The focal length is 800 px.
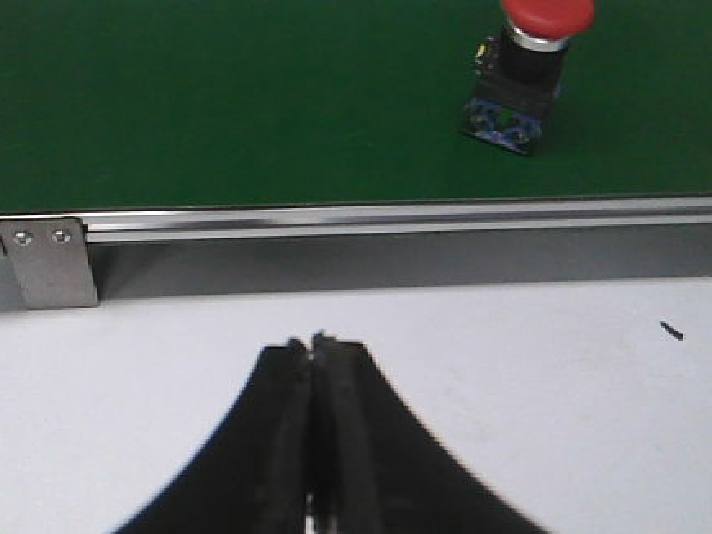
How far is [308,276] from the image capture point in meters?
0.42

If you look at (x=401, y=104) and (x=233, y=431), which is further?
(x=401, y=104)

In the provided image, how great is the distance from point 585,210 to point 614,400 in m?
0.09

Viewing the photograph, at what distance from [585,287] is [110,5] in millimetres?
293

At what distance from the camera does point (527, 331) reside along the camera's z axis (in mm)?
416

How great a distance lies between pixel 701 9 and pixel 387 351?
271mm

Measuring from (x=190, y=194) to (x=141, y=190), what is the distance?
0.070ft

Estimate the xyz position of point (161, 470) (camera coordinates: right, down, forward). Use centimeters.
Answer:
(-8.4, 8.8, 35.1)

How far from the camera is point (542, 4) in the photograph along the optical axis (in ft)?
1.15

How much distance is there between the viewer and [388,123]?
0.39m

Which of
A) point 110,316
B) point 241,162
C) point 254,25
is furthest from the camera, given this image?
point 254,25

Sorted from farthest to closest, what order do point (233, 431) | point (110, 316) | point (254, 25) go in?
point (254, 25) → point (110, 316) → point (233, 431)

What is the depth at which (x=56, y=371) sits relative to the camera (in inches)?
14.53

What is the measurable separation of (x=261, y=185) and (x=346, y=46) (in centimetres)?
10.8

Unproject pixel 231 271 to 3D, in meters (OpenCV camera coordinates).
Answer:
(-0.064, 0.002, 0.413)

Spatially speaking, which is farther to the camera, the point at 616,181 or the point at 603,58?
the point at 603,58

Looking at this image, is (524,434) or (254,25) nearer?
(524,434)

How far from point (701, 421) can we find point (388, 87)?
0.719 feet

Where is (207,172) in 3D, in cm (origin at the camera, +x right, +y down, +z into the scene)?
(-6.7, -4.3, 35.8)

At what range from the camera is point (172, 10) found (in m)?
0.42

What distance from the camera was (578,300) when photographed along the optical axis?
0.43 meters

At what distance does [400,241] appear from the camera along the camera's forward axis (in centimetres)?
43.8

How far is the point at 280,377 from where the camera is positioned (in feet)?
0.35
